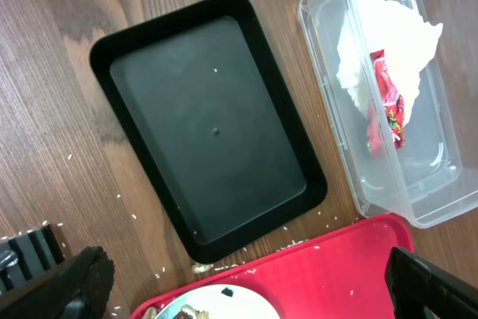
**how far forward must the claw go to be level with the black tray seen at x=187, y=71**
Approximately 11.3 in

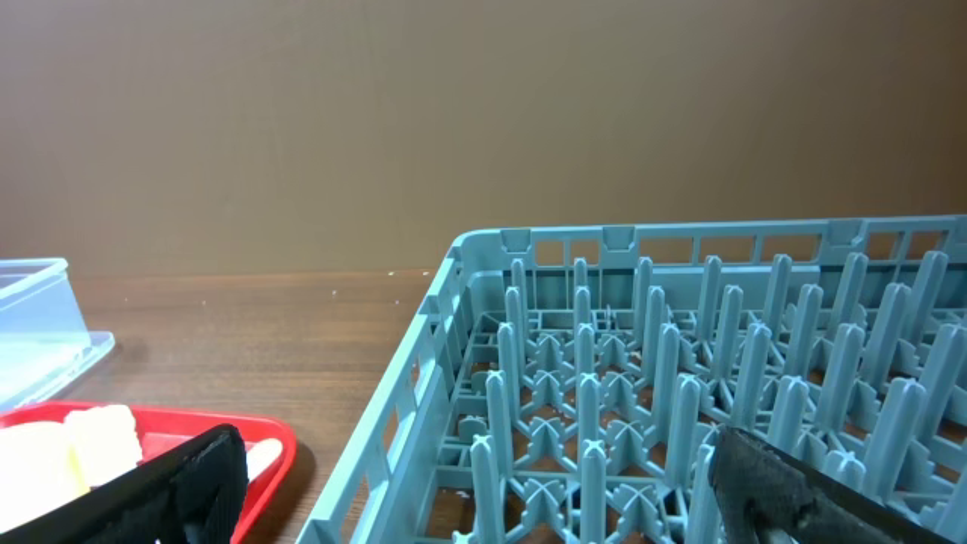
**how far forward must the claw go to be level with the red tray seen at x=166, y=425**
Approximately 9.0 in

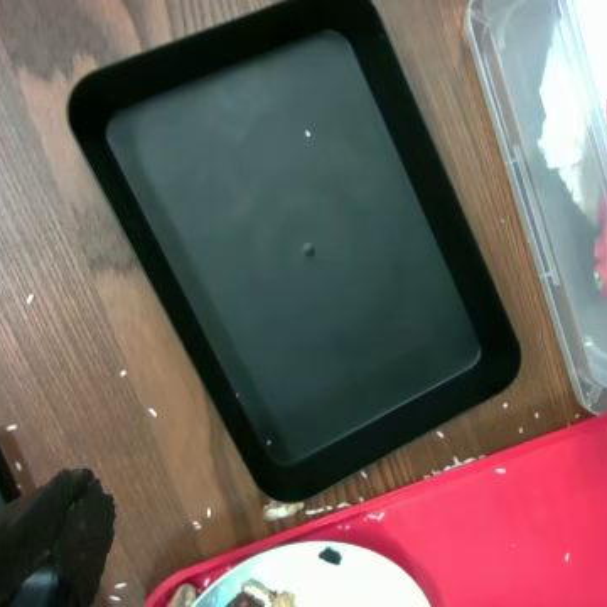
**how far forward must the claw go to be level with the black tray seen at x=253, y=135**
Approximately 11.3 in

